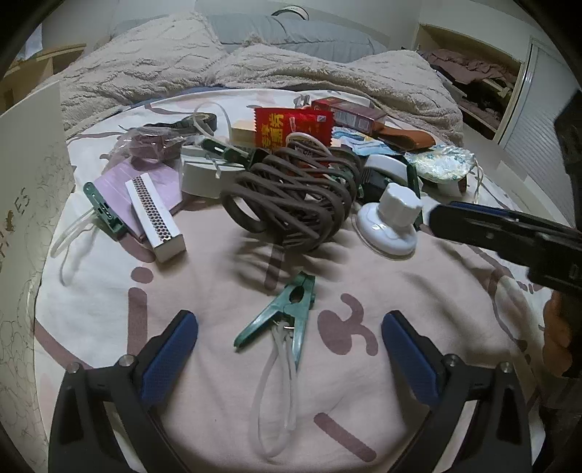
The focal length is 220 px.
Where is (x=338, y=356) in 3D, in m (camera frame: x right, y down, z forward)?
(0.024, 0.051, 0.096)

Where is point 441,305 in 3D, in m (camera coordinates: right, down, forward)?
(0.101, 0.037, 0.120)

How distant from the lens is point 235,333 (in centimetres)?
9.9

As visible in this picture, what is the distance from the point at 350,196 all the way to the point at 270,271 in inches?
2.42

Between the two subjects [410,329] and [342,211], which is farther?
[342,211]

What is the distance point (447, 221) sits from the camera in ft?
0.328

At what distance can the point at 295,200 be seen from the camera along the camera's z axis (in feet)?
0.331

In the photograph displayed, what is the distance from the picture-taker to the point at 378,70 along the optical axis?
44.0cm

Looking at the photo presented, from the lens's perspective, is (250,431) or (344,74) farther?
(344,74)

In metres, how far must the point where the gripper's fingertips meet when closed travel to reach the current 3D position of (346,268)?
0.042

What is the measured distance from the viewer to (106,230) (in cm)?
12.1

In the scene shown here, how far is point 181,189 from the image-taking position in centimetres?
14.2

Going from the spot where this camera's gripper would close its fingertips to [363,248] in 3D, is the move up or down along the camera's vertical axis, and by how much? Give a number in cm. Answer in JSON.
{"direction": "up", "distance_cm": 3.6}

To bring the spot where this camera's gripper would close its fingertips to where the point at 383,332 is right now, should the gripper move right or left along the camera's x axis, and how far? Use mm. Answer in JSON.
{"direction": "right", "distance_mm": 50}

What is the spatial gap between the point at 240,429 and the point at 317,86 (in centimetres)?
51.8

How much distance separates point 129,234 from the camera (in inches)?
4.95

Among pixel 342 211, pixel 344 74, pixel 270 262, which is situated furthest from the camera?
pixel 344 74

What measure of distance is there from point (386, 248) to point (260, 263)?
3.27 inches

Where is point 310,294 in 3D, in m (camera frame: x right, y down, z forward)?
(0.011, 0.022, 0.108)

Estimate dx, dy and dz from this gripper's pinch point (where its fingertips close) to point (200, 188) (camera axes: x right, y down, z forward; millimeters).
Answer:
(-61, -77, 12)

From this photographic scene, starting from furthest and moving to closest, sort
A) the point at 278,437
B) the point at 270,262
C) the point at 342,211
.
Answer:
the point at 270,262, the point at 342,211, the point at 278,437

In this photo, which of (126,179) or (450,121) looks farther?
(450,121)

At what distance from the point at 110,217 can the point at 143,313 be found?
0.255ft

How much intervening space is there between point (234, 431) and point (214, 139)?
0.192 meters

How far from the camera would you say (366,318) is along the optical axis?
0.363 ft

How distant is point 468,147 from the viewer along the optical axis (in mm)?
500

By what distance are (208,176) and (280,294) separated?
0.304 feet
